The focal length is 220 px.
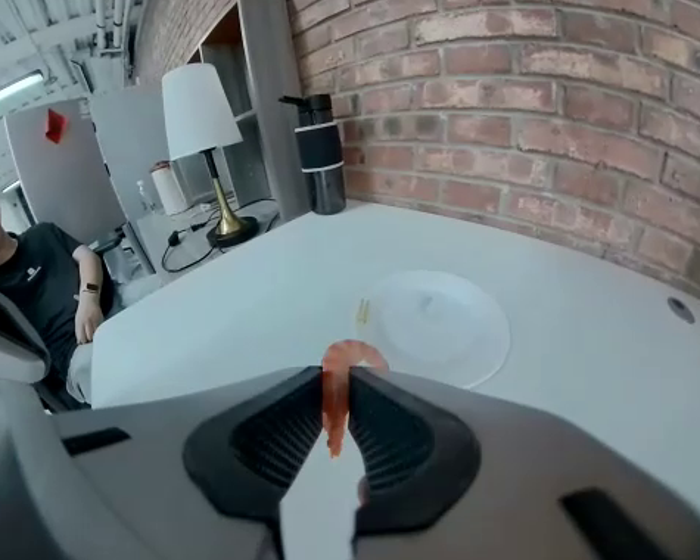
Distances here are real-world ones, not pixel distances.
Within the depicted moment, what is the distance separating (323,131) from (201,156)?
98.9cm

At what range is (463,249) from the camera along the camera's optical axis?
1.050 feet

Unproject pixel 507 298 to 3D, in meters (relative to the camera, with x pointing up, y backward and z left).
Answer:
(-0.024, -0.232, -0.182)

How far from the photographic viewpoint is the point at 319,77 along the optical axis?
0.396 metres

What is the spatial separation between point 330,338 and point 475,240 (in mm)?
279

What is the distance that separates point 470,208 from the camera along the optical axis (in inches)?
14.75

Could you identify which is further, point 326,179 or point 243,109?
point 243,109

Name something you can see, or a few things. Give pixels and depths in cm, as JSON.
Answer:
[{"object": "orange shrimp", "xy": [339, 386], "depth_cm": 11.1}, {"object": "plate", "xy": [442, 323], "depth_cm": 21.5}]

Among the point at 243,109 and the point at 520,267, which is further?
the point at 243,109

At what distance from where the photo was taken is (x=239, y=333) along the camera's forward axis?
226mm

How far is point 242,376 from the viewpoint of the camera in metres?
0.185

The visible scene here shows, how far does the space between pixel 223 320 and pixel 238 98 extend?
2.278ft

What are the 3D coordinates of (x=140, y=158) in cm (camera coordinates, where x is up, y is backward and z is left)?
(72.4, -91.3, 128.0)

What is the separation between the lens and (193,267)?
387 millimetres

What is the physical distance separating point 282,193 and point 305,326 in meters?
0.400

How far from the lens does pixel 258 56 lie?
318mm

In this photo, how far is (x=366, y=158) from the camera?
456 mm

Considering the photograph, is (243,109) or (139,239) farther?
(139,239)
